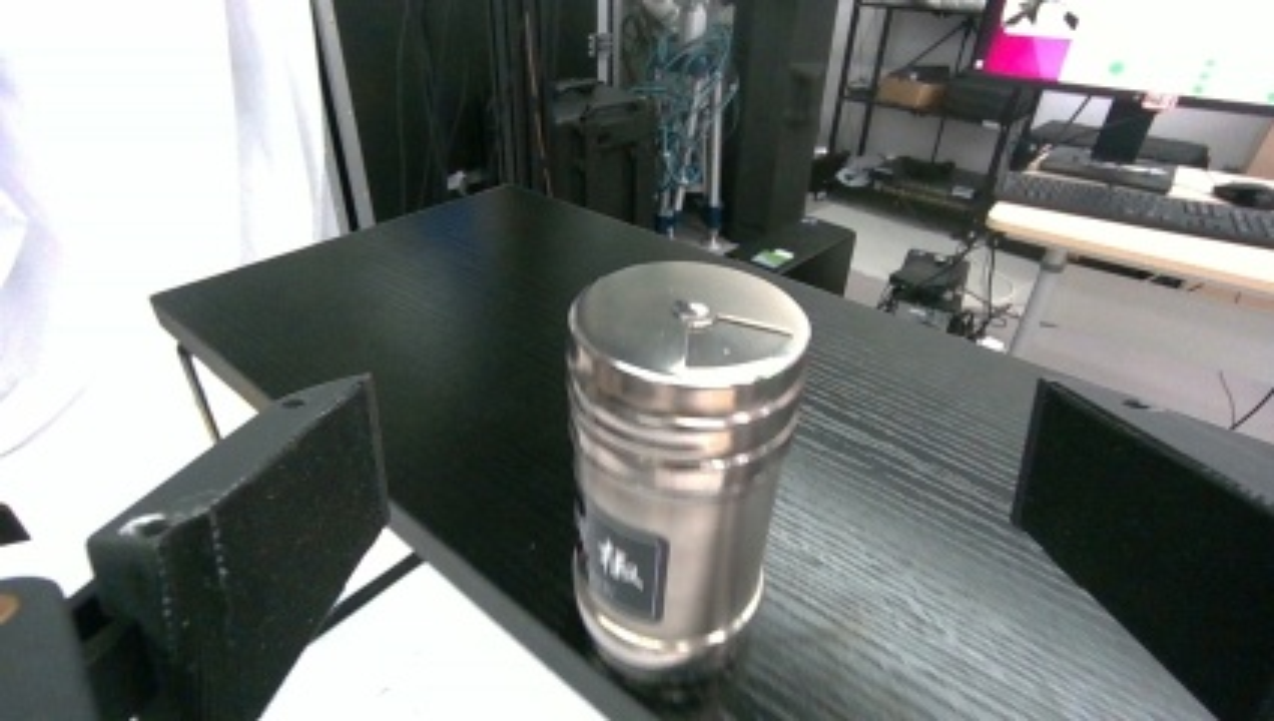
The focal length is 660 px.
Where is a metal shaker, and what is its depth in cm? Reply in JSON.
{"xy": [686, 328], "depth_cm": 10.8}
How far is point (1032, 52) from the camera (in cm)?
127.6
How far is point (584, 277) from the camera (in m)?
0.297
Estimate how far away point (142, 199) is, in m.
1.433
